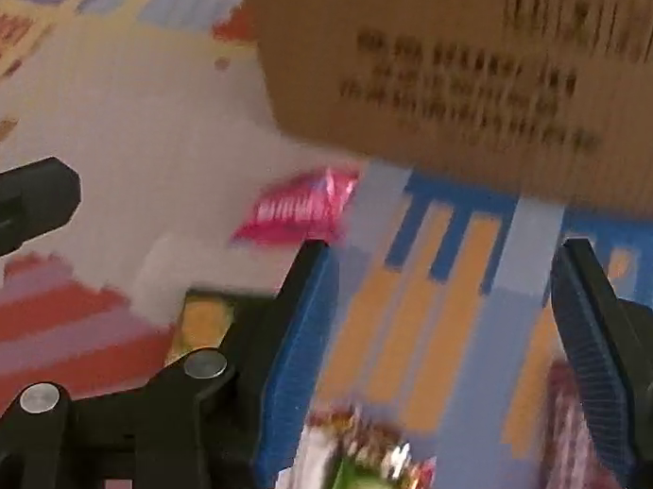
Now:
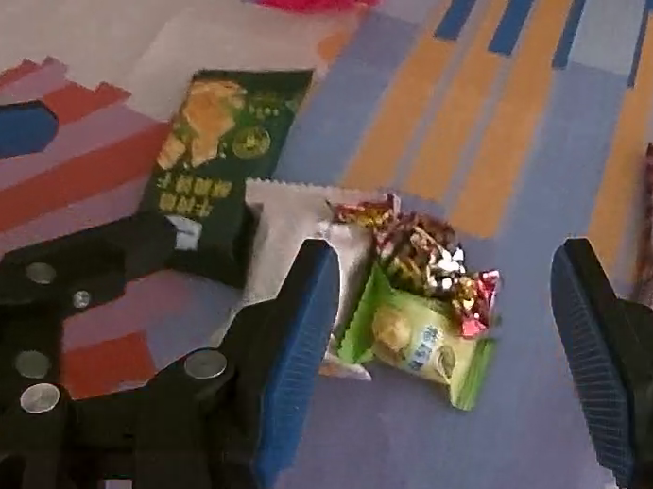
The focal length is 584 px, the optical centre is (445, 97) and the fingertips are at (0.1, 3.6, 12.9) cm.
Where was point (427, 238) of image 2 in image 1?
[382, 438]
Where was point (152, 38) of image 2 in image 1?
[147, 250]
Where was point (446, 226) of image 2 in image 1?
[396, 430]
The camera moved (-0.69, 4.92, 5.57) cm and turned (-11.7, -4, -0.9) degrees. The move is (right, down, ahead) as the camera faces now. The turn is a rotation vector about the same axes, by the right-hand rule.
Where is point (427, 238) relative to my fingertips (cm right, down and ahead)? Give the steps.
In image 1: (382, 438)
Lens distortion: too large to triangulate
Depth by eye ≈ 16.3 cm
Right of the camera = (x − centre x) × depth / focal length = (427 − 445) × 16.3 / 584 = -0.5 cm
Down from the camera = (y − centre y) × depth / focal length = (238 − 97) × 16.3 / 584 = 3.9 cm
Offset = (right, down, depth) − fingertips = (-0.5, 3.9, 16.3) − (0.1, 3.6, 12.9) = (-0.6, 0.3, 3.4) cm
Between the fingers? no
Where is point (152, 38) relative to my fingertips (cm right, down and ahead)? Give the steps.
In image 1: (147, 250)
Lens distortion: too large to triangulate
Depth by eye ≈ 25.0 cm
Right of the camera ≈ -13.8 cm
Down from the camera ≈ -2.8 cm
Offset = (right, down, depth) − fingertips = (-13.8, -2.8, 25.0) − (0.1, 3.6, 12.9) = (-13.9, -6.4, 12.1) cm
Between the fingers? no
